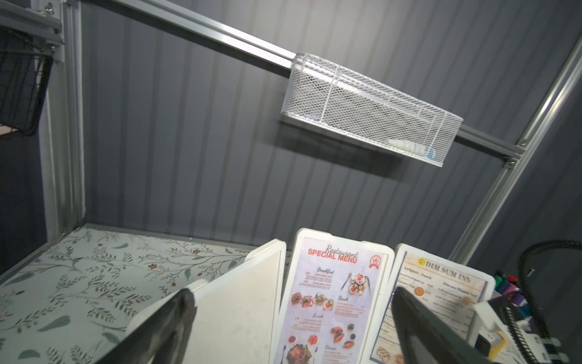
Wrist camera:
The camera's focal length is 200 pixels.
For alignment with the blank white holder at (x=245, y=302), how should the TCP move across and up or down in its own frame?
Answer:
4.7 centimeters left / 11.1 centimeters down
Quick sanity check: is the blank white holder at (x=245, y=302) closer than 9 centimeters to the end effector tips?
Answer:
no
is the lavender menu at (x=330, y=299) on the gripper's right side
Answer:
yes
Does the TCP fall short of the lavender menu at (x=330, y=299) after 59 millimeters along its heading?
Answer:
yes
